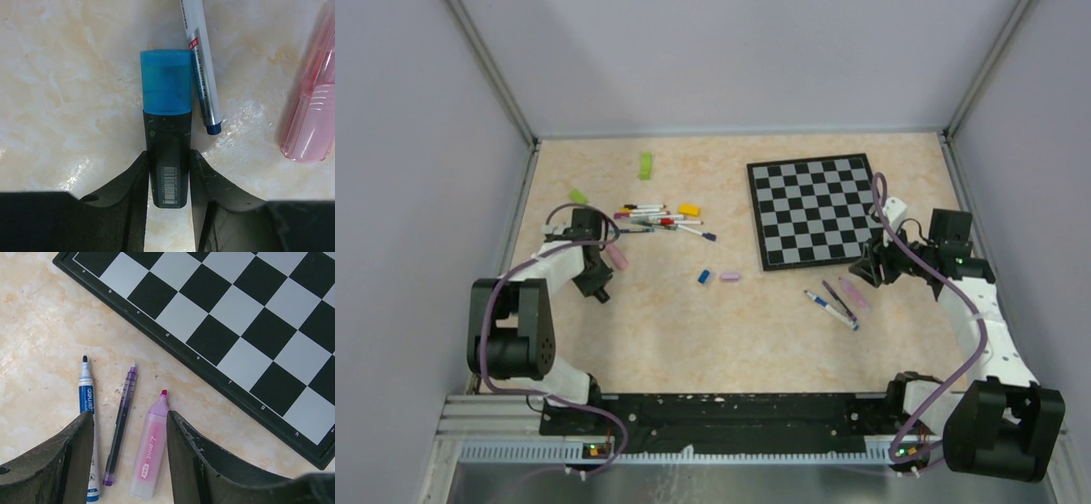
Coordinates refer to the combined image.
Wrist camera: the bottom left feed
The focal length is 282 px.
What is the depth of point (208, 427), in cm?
26.8
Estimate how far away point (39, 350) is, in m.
0.30
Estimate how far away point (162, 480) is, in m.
0.27
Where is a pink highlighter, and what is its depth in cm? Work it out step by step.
Location: (152, 444)
Edge pixels: (139, 497), (165, 389)
Size in pixels = √((165 − 139)² + (497 − 389)²) = 111 px
Physical size ≈ 10.2 cm
Depth = focal length × physical size ÷ size in pixels = 282 × 10.2 ÷ 111 = 25.9 cm
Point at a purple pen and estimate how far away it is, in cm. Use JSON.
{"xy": [122, 416], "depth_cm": 27.2}
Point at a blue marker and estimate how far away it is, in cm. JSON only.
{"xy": [87, 399], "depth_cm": 27.1}
